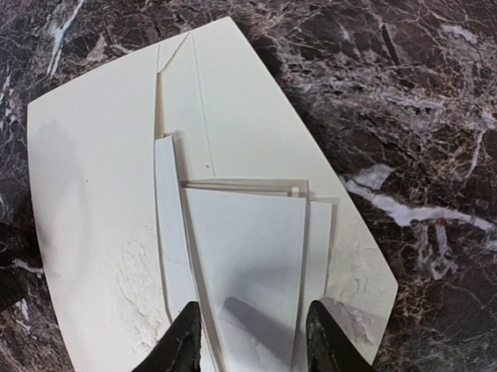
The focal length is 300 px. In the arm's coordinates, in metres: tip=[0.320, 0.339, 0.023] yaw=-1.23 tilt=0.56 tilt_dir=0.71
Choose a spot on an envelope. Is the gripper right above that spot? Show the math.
Envelope: pixel (199, 87)
Where the gripper would land: (258, 306)
Error right in the picture ≈ -0.023 m
Error up in the picture ≈ 0.082 m
Picture right, in the arm's axes = (cos(yaw), sin(yaw)) = (cos(-1.23), sin(-1.23)) = (0.334, -0.942)
Picture up, in the arm's axes = (-sin(yaw), cos(yaw)) = (0.942, 0.334)
Move = error right · picture right + error up · picture up = -0.023 · (0.334, -0.942) + 0.082 · (0.942, 0.334) = (0.070, 0.049) m
Target = tip + move = (0.320, 0.339) + (0.070, 0.049) = (0.390, 0.388) m
Length of the move = √(0.070² + 0.049²) = 0.085 m
Lined up (within 0.02 m)? 0.085 ≥ 0.02, so no
